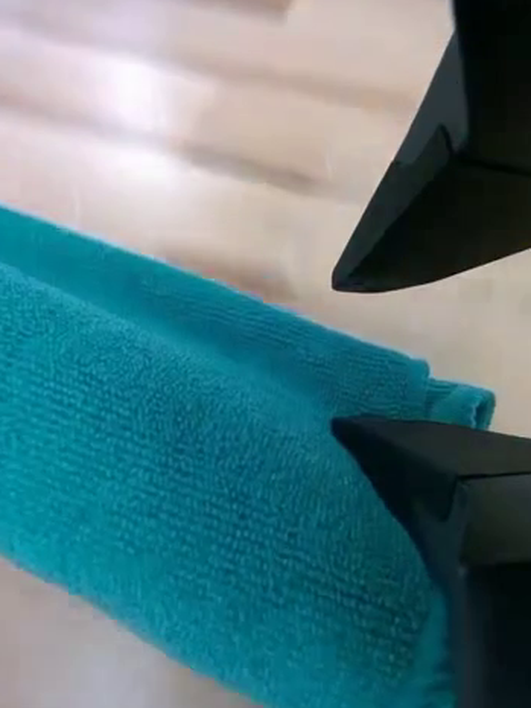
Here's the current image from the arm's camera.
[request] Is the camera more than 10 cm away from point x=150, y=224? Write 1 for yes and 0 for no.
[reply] 1
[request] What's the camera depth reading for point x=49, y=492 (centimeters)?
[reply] Close to 9.1 cm.
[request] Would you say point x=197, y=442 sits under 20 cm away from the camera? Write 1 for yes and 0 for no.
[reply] 1
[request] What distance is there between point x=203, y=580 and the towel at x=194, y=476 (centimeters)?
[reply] Around 1.9 cm.
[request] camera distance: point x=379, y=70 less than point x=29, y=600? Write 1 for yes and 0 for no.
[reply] 0
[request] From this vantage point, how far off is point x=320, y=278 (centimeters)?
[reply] It's about 15.3 cm away.
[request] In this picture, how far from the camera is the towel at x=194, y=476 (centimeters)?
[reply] I'd say 9.1 cm.
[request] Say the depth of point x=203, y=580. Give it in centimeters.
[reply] 8.2 cm.
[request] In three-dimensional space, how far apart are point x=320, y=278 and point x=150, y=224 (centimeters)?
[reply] That's roughly 5.7 cm.
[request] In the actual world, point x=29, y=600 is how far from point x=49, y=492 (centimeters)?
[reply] Around 3.0 cm.
